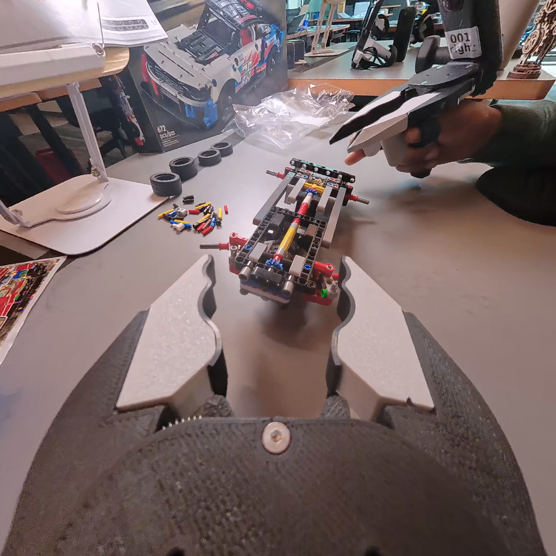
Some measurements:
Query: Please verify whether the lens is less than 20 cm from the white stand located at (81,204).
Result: no
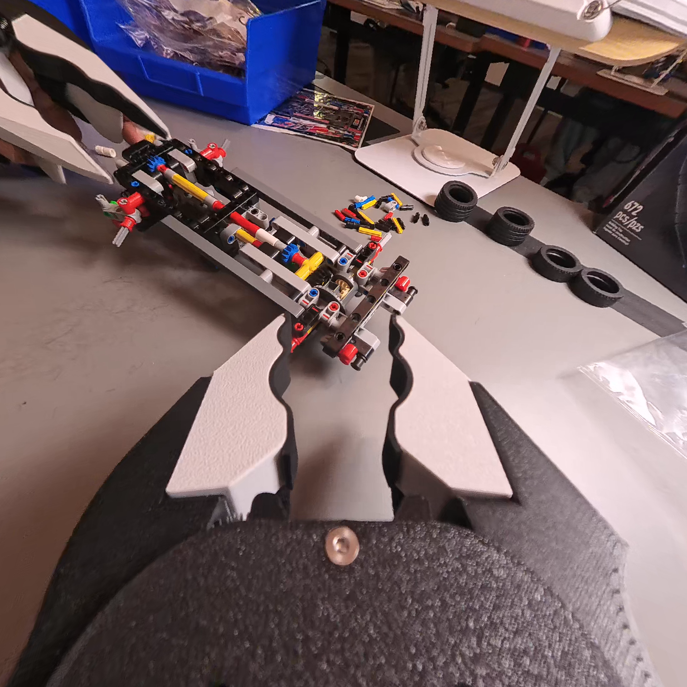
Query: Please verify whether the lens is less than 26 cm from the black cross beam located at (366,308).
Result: yes
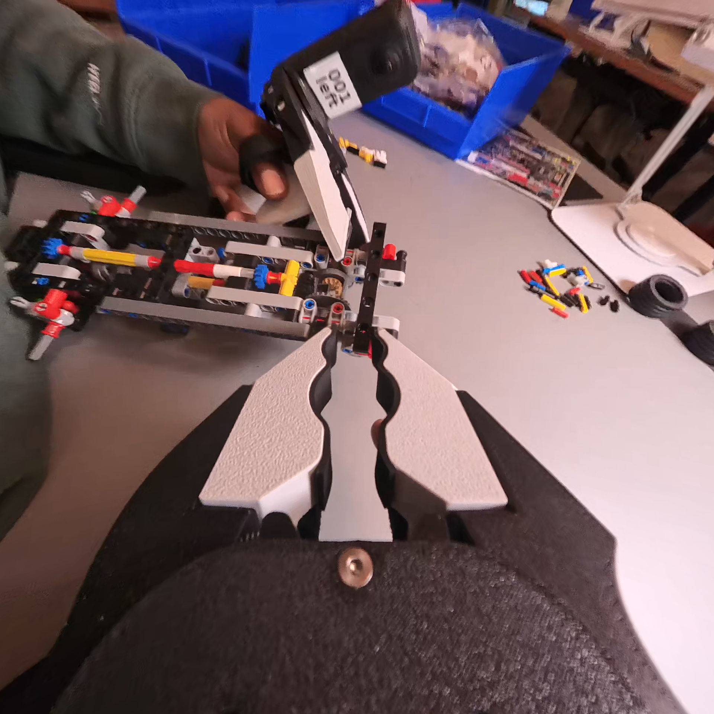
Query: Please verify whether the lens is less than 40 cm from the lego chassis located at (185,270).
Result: yes
